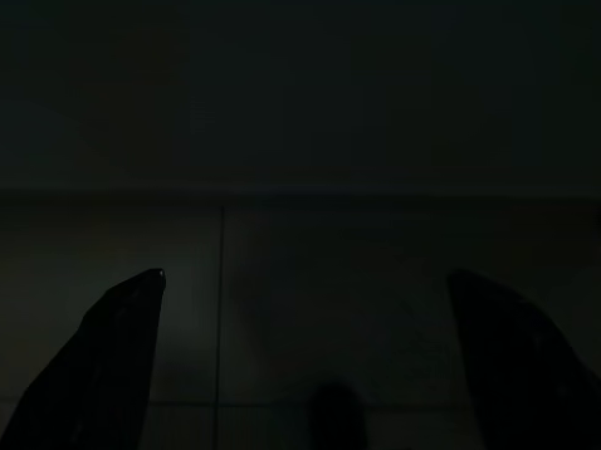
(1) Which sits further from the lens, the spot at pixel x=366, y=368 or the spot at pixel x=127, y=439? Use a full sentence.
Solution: Comparing the spot at pixel x=127, y=439 with the spot at pixel x=366, y=368, the object at greater depth is the spot at pixel x=366, y=368.
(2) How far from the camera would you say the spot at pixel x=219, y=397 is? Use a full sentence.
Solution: The camera's distance to the spot at pixel x=219, y=397 comes out to 60.5 centimeters.
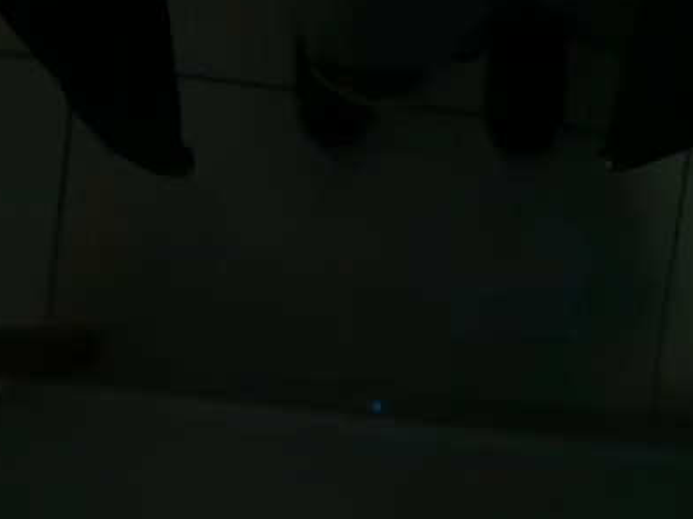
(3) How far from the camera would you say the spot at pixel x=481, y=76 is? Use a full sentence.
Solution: The camera's distance to the spot at pixel x=481, y=76 comes out to 59.7 centimeters.
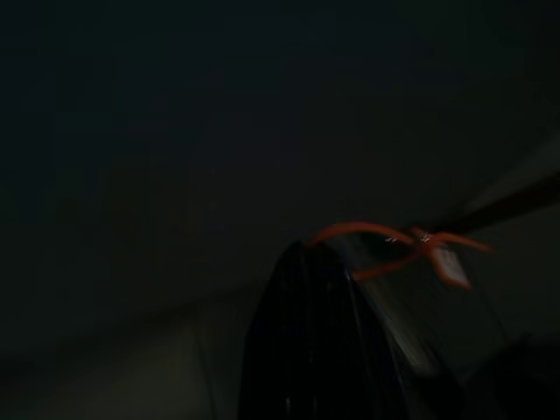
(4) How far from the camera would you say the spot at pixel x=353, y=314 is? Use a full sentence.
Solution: The camera's distance to the spot at pixel x=353, y=314 comes out to 7.5 centimeters.
